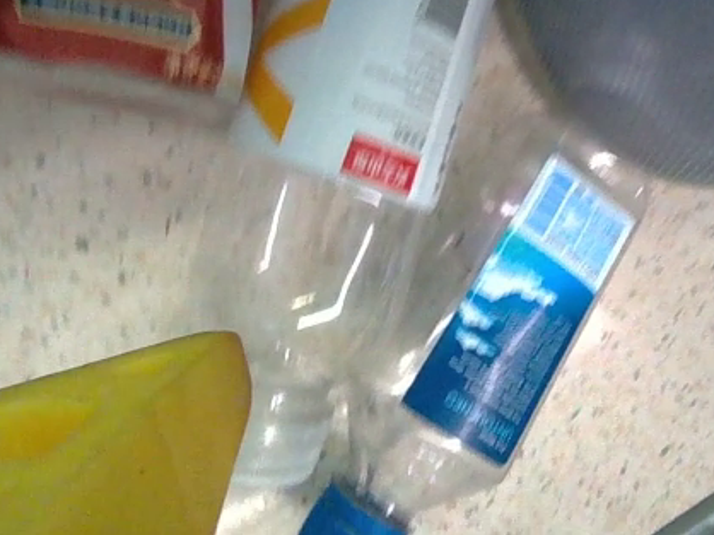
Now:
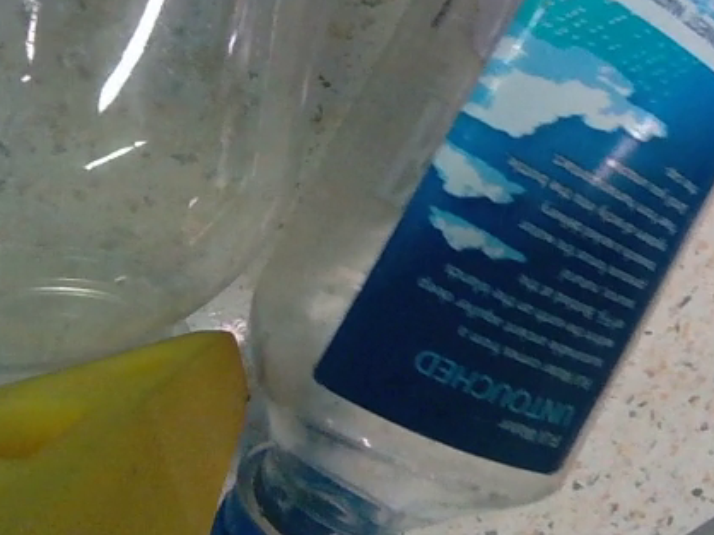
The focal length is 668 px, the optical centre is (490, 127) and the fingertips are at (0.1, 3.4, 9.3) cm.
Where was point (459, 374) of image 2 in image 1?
[463, 405]
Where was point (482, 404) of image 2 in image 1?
[471, 423]
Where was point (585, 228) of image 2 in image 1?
[519, 342]
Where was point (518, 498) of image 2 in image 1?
[485, 479]
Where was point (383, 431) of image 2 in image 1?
[427, 431]
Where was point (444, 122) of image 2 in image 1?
[463, 292]
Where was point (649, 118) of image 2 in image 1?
[549, 293]
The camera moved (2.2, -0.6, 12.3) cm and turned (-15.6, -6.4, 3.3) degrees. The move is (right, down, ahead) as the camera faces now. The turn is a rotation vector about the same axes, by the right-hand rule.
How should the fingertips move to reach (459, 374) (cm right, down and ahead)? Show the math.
In image 1: (463, 405)
Lens distortion: small
With the camera's turn undone = (463, 405) rotated by (15.6, 6.4, -3.3) degrees = (547, 208)
Disparity in y = 208 - 374 = -166 px
Pixels from centre = 208 - 127 = 81 px
Depth = (focal length × move down - pixels from centre × move ahead) / disparity = (668 × (-0.6) - 81 × 12.3) / (-166) = (-400.8 - 996.3) / (-166) = -1397.1 / (-166) = 8.4 cm
Right of the camera = (x - centre x) × depth / focal length = (459 - 490) × 8.4 / 668 = -0.4 cm
Down from the camera = (y - centre y) × depth / focal length = (374 - 127) × 8.4 / 668 = 3.1 cm
Offset = (right, down, depth) - fingertips = (-0.4, 3.1, 8.4) - (0.1, 3.4, 9.3) = (-0.5, -0.3, -0.9) cm
Between the fingers? yes
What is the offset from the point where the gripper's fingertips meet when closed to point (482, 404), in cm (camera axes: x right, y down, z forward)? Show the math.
In image 1: (471, 423)
Lens distortion: small
With the camera's turn undone = (471, 423) rotated by (15.6, 6.4, -3.3) degrees = (556, 224)
Disparity in y = 224 - 404 = -180 px
Pixels from centre = 224 - 127 = 97 px
Depth = (focal length × move down - pixels from centre × move ahead) / disparity = (668 × (-0.6) - 97 × 12.3) / (-180) = (-400.8 - 1193.1) / (-180) = -1593.9 / (-180) = 8.9 cm
Right of the camera = (x - centre x) × depth / focal length = (482 - 490) × 8.9 / 668 = -0.1 cm
Down from the camera = (y - centre y) × depth / focal length = (404 - 127) × 8.9 / 668 = 3.7 cm
Offset = (right, down, depth) - fingertips = (-0.1, 3.7, 8.9) - (0.1, 3.4, 9.3) = (-0.2, 0.3, -0.4) cm
Between the fingers? yes
